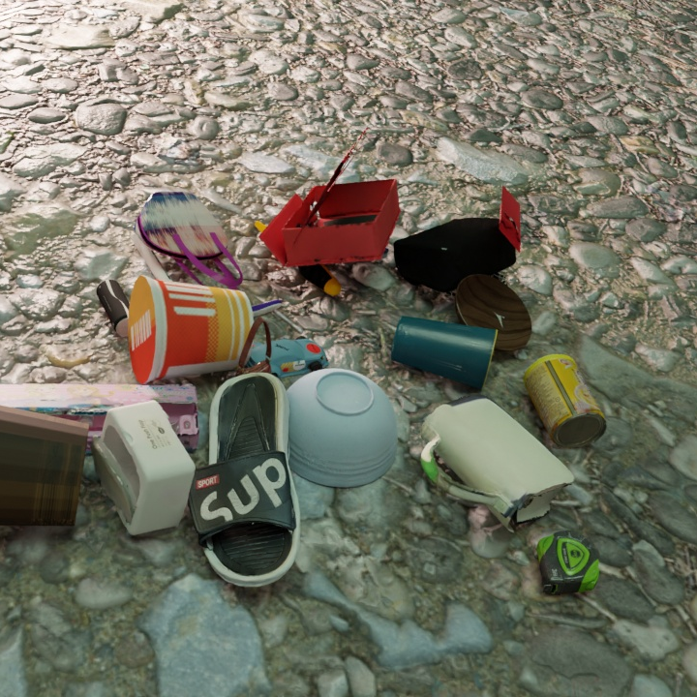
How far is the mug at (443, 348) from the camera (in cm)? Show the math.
Edge pixels: (394, 333), (491, 359)
Physical size ≈ 12.7 cm
Size in pixels = √((491 - 394)² + (359 - 333)²) = 100 px
Focal length ≈ 890 px
Distance from the camera = focal length × physical size / size in pixels = 890 × 12.7 / 100 = 113.0 cm
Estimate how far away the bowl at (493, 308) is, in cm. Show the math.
Edge pixels: (459, 283), (528, 340)
Physical size ≈ 12.0 cm
Size in pixels = √((528 - 459)² + (340 - 283)²) = 89 px
Distance from the camera = focal length × physical size / size in pixels = 890 × 12.0 / 89 = 120.0 cm
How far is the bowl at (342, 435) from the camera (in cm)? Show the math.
Edge pixels: (340, 368), (340, 488)
Physical size ≈ 13.5 cm
Size in pixels = 488 - 368 = 120 px
Distance from the camera = focal length × physical size / size in pixels = 890 × 13.5 / 120 = 100.1 cm
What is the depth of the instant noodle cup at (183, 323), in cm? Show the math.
Edge pixels: (127, 322), (253, 322)
Physical size ≈ 14.8 cm
Size in pixels = 253 - 127 = 126 px
Distance from the camera = focal length × physical size / size in pixels = 890 × 14.8 / 126 = 104.5 cm
